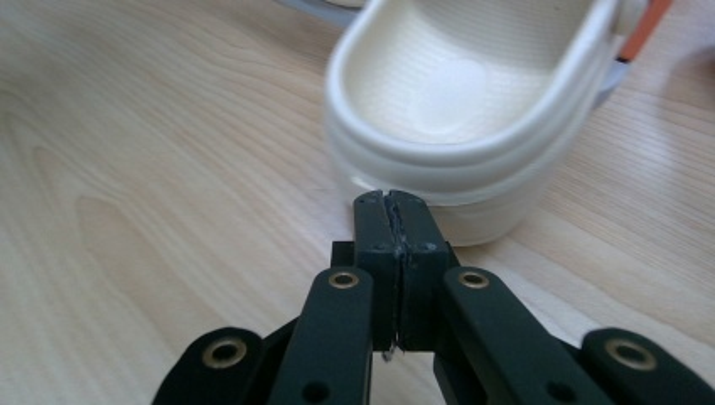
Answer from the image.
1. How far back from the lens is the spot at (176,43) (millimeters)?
around 249 mm
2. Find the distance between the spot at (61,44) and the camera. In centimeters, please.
around 26.9 cm
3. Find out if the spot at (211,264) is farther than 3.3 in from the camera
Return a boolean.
true
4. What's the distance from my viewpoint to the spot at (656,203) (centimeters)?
around 14.7 cm
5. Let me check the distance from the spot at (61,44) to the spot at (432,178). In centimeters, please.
around 31.2 cm
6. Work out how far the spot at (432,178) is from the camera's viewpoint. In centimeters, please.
around 10.0 cm
